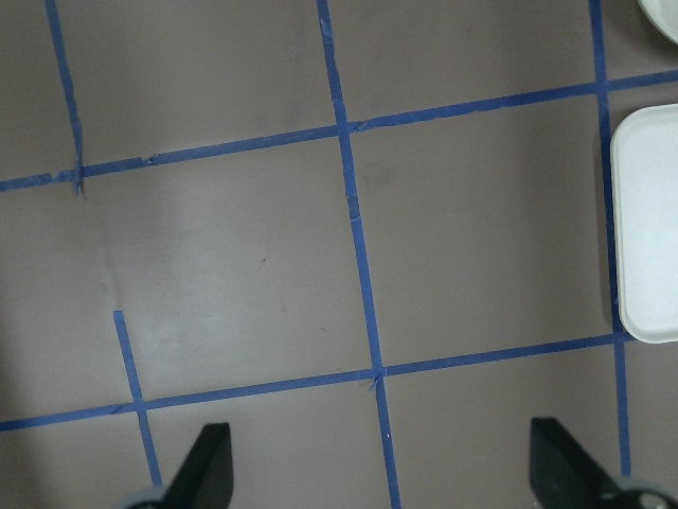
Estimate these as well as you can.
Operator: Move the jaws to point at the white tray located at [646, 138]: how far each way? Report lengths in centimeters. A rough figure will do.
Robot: 27 cm right; 14 cm up
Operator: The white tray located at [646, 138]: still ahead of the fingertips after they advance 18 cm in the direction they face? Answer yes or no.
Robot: Yes
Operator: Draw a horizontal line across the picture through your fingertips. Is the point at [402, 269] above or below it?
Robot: Above
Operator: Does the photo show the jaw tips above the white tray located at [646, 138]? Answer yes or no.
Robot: No
